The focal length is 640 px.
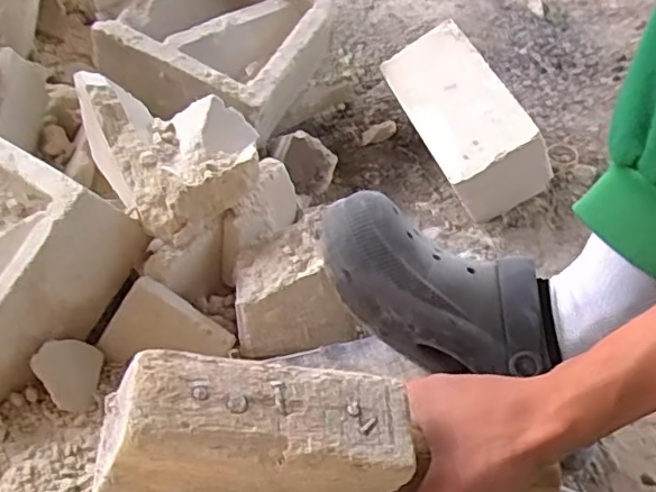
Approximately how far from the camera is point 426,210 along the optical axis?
0.716 meters

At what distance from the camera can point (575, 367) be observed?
0.332 metres

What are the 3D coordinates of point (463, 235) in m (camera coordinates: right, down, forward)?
(0.147, -0.012, 0.695)

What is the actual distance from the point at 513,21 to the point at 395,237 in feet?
2.155

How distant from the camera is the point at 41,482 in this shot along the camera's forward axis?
0.480 m

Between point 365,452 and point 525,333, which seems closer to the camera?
point 365,452

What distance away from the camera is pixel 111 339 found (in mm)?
545

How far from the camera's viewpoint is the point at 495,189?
2.214 feet

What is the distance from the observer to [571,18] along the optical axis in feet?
3.320

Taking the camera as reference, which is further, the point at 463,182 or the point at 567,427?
the point at 463,182

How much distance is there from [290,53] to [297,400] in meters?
0.474

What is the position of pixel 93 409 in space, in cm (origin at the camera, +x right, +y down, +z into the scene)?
(-19.1, 13.3, 52.1)

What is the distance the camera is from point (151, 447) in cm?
27.2

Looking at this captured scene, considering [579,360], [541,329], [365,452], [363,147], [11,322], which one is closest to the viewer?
[365,452]

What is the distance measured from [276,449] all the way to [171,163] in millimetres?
334

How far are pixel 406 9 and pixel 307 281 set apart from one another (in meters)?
0.572

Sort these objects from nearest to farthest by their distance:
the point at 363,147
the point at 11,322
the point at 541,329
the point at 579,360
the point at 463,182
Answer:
1. the point at 579,360
2. the point at 541,329
3. the point at 11,322
4. the point at 463,182
5. the point at 363,147

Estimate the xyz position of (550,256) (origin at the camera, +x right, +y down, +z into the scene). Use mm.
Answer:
(232, 11, 667)

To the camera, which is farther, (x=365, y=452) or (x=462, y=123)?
(x=462, y=123)

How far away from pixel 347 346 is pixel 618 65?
62.3 centimetres

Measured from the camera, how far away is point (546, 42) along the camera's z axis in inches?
37.34

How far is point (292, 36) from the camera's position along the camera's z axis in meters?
0.697

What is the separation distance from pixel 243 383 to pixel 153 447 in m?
0.048
